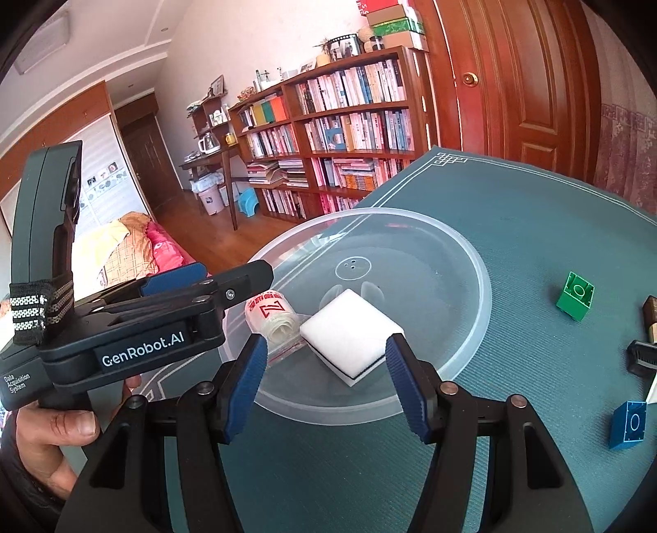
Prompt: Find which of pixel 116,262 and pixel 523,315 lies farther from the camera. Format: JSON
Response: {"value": "pixel 116,262"}

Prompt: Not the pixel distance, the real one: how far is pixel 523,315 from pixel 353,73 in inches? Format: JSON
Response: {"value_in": 51.3}

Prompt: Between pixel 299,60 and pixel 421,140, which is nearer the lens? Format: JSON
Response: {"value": "pixel 421,140"}

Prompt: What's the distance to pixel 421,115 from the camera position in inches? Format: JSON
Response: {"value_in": 34.3}

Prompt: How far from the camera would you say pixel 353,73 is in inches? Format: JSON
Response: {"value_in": 37.5}

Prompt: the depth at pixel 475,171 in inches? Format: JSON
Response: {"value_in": 14.7}

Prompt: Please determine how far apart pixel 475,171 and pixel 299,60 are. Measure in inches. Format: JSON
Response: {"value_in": 59.8}

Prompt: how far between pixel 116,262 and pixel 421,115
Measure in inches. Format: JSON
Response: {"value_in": 64.2}

